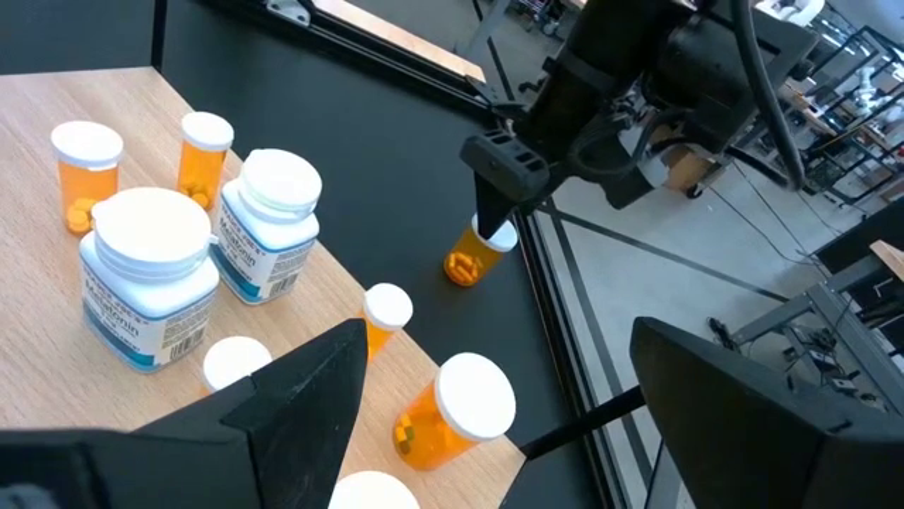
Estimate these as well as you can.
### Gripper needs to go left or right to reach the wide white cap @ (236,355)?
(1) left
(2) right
(1) left

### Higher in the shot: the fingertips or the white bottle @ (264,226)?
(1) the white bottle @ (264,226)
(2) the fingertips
(1) the white bottle @ (264,226)

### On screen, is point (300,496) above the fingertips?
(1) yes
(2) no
(2) no

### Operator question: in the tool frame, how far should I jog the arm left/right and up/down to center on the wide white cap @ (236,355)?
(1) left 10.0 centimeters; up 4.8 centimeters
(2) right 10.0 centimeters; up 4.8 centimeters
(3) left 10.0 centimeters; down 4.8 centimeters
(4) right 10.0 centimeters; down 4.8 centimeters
(3) left 10.0 centimeters; down 4.8 centimeters

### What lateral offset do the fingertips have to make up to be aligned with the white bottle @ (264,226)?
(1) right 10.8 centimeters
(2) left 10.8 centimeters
(2) left 10.8 centimeters

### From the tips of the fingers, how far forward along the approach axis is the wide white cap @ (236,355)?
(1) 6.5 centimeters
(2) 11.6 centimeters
(1) 6.5 centimeters

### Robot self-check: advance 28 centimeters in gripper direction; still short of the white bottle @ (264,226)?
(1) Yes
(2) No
(2) No

